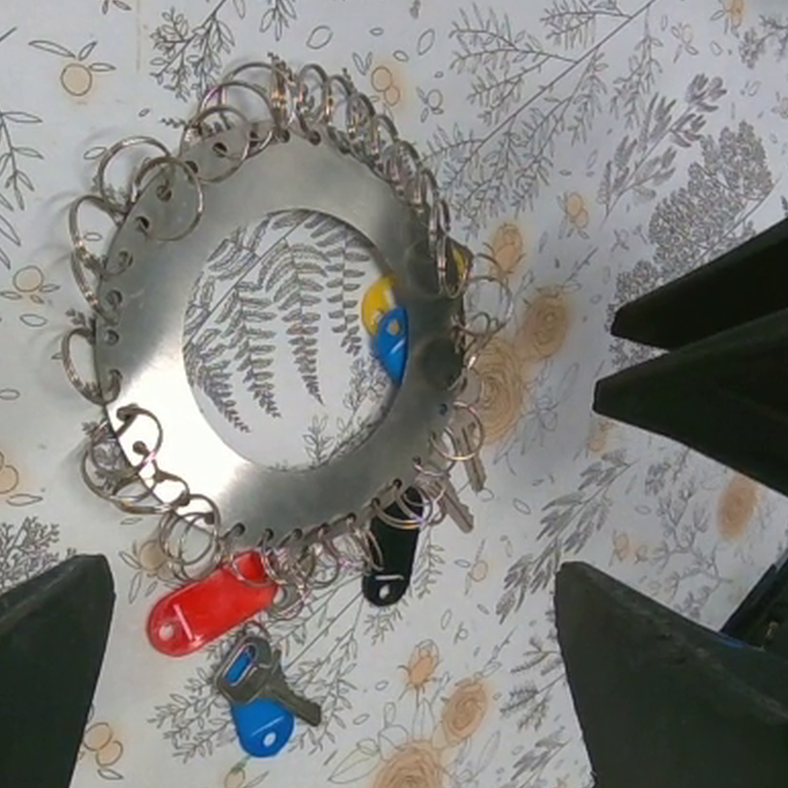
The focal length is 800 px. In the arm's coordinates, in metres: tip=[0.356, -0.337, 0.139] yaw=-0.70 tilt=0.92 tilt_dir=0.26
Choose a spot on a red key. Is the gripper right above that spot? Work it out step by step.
Red key: at (197, 615)
Going straight down, the gripper lands at: (102, 489)
Offset right in the image ≈ 0.030 m
Offset up in the image ≈ -0.045 m
Image right, in the arm's axes = (cos(yaw), sin(yaw)) = (cos(-0.70), sin(-0.70)) = (0.765, -0.644)
Image up, in the arm's axes = (-sin(yaw), cos(yaw)) = (0.644, 0.765)
Move = offset right × image right + offset up × image up = 0.030 × (0.765, -0.644) + (-0.045) × (0.644, 0.765) = (-0.006, -0.054) m
New position = tip + move = (0.356, -0.337) + (-0.006, -0.054) = (0.350, -0.391) m
Distance to move = √((-0.006)² + (-0.054)²) = 0.054 m
Lined up (within 0.02 m)? 0.054 ≥ 0.02, so no
